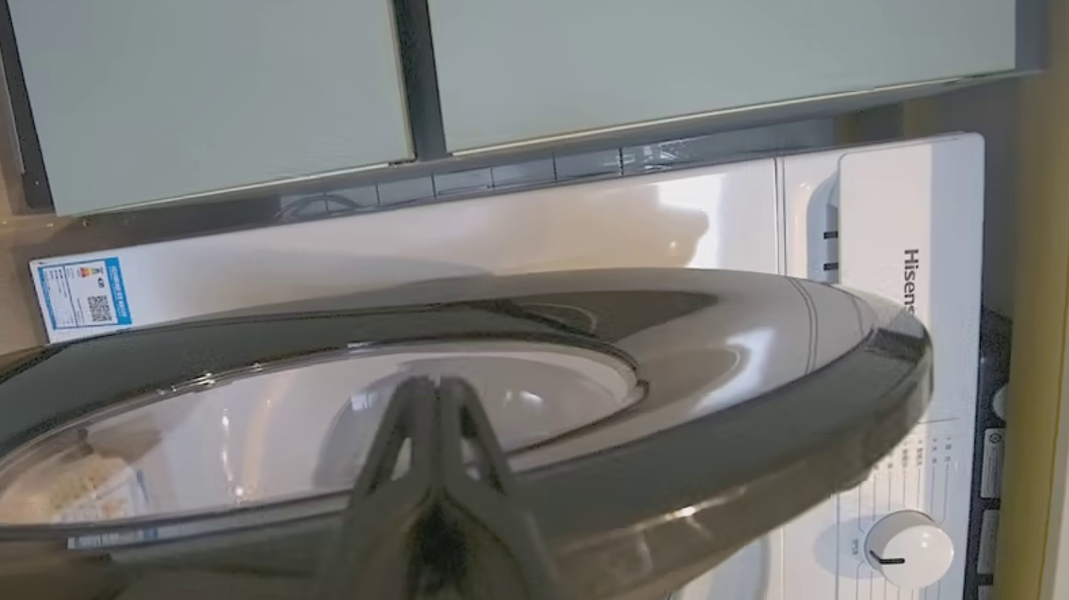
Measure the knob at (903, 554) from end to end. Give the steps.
Real size ~ 5.4 cm
Endpoints: (883, 575), (936, 522)
Size in the image = sqrt((936 - 883)**2 + (575 - 522)**2) = 75 px
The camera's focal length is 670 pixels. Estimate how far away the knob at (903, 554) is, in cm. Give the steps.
Depth = focal length * real size / size in the image = 670 * 5.4 / 75 = 48.2 cm
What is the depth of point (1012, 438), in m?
0.478
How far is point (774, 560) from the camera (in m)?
0.505
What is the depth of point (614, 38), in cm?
43.9
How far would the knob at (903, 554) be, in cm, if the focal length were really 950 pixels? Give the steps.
Depth = focal length * real size / size in the image = 950 * 5.4 / 75 = 68.4 cm
